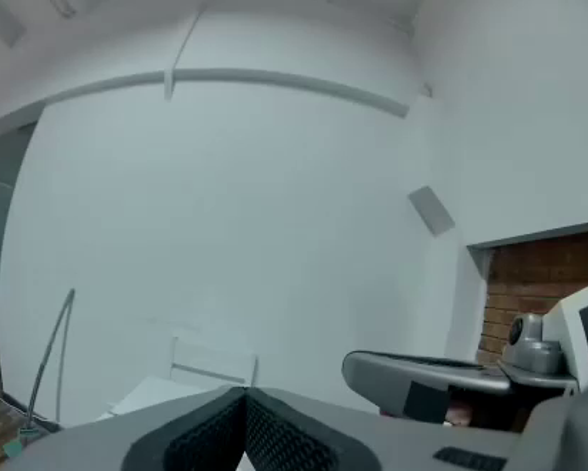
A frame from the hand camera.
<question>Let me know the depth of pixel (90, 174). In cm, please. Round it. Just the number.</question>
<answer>77</answer>
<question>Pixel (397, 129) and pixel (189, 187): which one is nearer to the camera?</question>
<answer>pixel (189, 187)</answer>
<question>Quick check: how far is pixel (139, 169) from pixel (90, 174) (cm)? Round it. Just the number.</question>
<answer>28</answer>
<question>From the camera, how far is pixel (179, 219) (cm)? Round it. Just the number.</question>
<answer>80</answer>
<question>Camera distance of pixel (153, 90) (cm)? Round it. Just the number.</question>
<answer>92</answer>
